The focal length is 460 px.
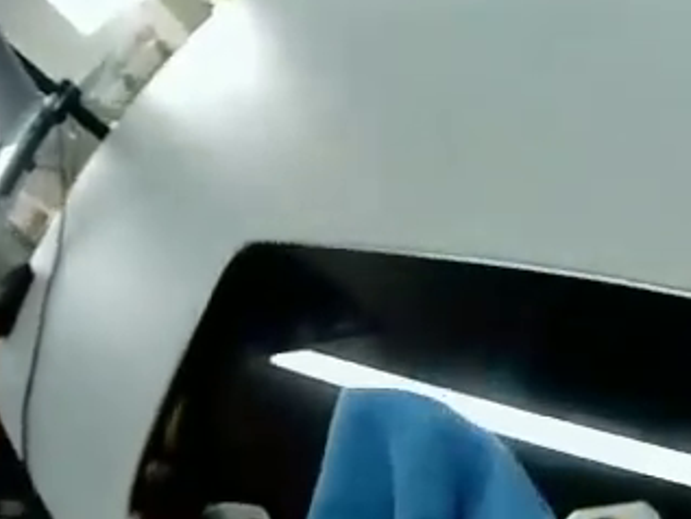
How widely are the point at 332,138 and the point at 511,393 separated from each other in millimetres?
187

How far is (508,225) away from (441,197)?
0.036 m

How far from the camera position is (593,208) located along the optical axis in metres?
0.157

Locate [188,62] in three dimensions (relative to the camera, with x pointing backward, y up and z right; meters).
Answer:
(-0.589, 0.289, -0.225)

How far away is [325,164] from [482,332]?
144 millimetres

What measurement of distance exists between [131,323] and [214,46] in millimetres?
434

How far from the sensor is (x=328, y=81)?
1.037ft

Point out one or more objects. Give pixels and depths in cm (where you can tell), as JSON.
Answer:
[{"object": "mirror", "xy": [556, 343]}, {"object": "cloth", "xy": [415, 485], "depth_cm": 10.3}]

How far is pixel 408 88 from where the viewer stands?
26.1 cm

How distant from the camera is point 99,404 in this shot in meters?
0.258

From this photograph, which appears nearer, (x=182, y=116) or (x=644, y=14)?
(x=644, y=14)

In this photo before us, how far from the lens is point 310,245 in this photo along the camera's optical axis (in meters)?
0.216

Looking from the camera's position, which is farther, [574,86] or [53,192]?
[53,192]

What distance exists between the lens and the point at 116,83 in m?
3.670

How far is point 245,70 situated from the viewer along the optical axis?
0.426 metres

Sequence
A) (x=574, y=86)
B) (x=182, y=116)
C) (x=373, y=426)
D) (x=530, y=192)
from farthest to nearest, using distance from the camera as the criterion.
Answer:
(x=182, y=116), (x=574, y=86), (x=530, y=192), (x=373, y=426)

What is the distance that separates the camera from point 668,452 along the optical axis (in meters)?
0.096

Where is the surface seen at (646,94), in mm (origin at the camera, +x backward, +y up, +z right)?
(-176, 87, 136)
